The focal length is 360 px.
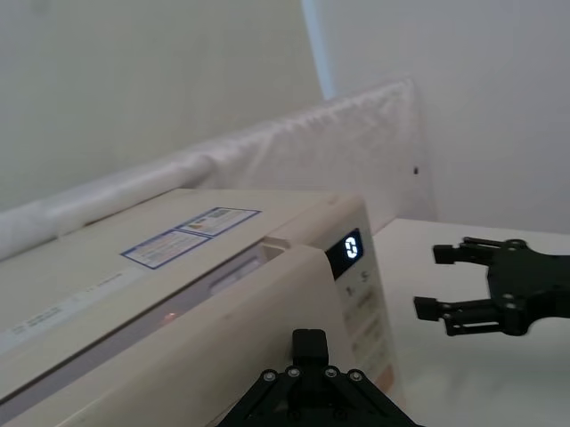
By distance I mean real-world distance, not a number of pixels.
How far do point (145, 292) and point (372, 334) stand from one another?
0.573ft

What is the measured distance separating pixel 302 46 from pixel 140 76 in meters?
0.41

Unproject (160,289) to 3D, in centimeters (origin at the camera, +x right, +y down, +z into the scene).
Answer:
(-6.7, 4.0, 18.5)

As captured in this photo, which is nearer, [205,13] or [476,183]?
[205,13]

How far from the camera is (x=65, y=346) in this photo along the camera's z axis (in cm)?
15.4

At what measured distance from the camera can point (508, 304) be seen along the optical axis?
23.7cm

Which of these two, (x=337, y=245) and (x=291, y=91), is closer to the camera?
(x=337, y=245)

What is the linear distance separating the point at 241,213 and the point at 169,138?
14.70 inches

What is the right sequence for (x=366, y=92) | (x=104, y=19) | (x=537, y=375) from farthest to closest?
(x=366, y=92), (x=104, y=19), (x=537, y=375)

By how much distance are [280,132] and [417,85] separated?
16.00 inches

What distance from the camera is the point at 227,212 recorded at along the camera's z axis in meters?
0.29

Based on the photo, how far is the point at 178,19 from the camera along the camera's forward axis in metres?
0.58

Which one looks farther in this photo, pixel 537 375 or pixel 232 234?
pixel 537 375

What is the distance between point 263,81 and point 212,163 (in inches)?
12.90

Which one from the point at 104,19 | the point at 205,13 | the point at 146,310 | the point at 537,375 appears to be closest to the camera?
the point at 146,310

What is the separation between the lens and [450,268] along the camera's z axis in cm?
57.4

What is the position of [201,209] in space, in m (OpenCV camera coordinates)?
(-0.078, -0.004, 0.321)

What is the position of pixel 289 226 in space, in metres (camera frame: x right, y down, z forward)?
(0.001, 0.008, 0.226)

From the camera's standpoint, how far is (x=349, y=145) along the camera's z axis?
2.233 ft

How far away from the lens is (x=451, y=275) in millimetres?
555

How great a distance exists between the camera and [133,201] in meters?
0.41

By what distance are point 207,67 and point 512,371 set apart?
631 mm

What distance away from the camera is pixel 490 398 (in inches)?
13.66
